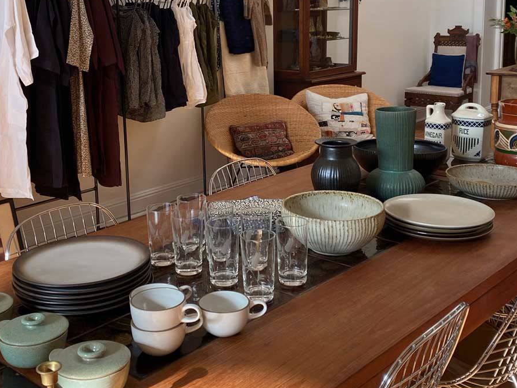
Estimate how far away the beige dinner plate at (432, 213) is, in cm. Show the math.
Edges: (383, 207), (494, 215)
Real size ≈ 33.8 cm
Apparent size = √((494 - 383)² + (215 - 207)²) = 111 px
Focal length ≈ 720 px
Depth = focal length × real size / apparent size = 720 × 33.8 / 111 = 219.2 cm
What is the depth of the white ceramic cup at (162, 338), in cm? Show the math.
Edges: (130, 329), (201, 326)
Real size ≈ 14.0 cm
Apparent size = √((201 - 130)² + (329 - 326)²) = 71 px
Depth = focal length × real size / apparent size = 720 × 14.0 / 71 = 142.0 cm
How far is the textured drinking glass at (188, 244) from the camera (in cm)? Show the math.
Edges: (188, 208), (187, 277)
Real size ≈ 17.4 cm
Apparent size = √((188 - 187)² + (277 - 208)²) = 69 px
Depth = focal length × real size / apparent size = 720 × 17.4 / 69 = 181.6 cm
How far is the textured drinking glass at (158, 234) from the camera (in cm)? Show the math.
Edges: (158, 204), (161, 267)
Real size ≈ 16.6 cm
Apparent size = √((161 - 158)² + (267 - 204)²) = 63 px
Depth = focal length × real size / apparent size = 720 × 16.6 / 63 = 189.7 cm
